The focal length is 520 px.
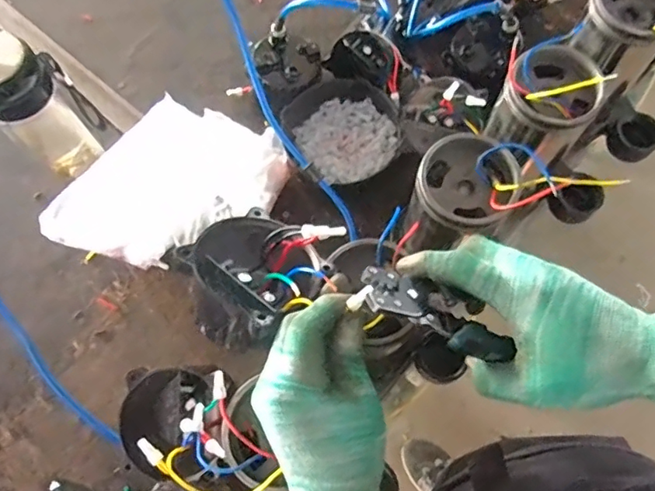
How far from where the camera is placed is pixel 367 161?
646mm

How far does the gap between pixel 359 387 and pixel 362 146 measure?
15.46 inches

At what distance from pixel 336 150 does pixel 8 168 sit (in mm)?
409

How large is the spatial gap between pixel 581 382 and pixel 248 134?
0.462 meters

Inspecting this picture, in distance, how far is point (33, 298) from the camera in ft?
2.008

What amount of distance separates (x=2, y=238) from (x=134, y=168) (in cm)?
17.8

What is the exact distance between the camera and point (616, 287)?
4.553ft

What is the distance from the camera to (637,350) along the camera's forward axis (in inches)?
12.15

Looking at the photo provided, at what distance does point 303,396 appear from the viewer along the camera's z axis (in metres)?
0.313

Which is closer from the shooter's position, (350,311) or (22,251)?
(350,311)

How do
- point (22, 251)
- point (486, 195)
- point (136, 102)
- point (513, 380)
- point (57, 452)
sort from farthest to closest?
point (136, 102) > point (22, 251) > point (57, 452) > point (486, 195) > point (513, 380)

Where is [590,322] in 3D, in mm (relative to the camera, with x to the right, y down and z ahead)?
(164, 48, 319)

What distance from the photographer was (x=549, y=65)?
0.505 m

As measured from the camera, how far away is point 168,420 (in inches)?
19.32

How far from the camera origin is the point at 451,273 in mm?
343

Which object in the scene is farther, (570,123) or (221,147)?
(221,147)

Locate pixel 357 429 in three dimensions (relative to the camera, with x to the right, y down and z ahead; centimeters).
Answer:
(1.9, 11.4, 32.1)

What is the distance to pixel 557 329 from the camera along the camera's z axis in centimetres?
31.9

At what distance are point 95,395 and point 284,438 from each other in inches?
13.43

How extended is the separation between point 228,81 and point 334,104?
6.06 inches

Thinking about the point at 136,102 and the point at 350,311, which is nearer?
the point at 350,311

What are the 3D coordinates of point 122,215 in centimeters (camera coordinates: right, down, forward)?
(-23.8, -3.5, 61.9)

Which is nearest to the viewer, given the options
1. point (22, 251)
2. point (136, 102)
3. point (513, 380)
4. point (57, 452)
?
point (513, 380)
